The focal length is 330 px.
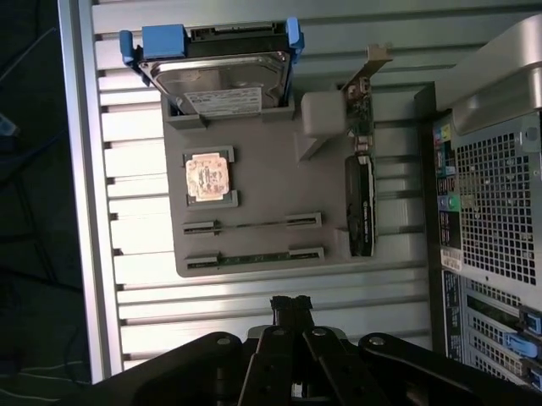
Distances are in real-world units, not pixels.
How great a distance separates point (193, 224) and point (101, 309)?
0.15 meters

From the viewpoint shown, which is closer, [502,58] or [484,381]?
[484,381]

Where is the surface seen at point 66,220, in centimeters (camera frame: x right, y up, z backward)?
(-72.4, -4.7, -117.6)

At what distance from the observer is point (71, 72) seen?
1.200 feet

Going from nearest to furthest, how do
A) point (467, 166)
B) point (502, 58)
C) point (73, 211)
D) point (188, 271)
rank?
point (502, 58) → point (467, 166) → point (188, 271) → point (73, 211)

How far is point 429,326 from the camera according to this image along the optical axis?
376 millimetres

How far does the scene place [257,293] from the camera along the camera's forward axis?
1.224ft

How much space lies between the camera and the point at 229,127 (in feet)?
1.18

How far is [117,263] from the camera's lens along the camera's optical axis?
0.37 meters

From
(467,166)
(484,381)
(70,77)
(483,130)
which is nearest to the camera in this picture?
(484,381)

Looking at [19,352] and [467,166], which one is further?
[19,352]

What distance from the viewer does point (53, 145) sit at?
1.17 metres

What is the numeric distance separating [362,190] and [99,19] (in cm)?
34.1

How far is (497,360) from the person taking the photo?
0.31 m

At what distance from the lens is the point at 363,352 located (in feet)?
0.32

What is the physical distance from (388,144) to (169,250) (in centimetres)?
27.2

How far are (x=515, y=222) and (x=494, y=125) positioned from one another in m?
0.08

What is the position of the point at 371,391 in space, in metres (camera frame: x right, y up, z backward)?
(0.023, -0.042, -0.074)

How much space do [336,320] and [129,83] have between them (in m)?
0.35

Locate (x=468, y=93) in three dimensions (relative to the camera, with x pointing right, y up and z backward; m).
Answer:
(0.162, 0.093, -0.269)

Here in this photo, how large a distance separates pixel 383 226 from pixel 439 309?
10.8cm

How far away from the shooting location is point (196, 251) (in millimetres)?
364

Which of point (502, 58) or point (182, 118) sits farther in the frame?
point (182, 118)
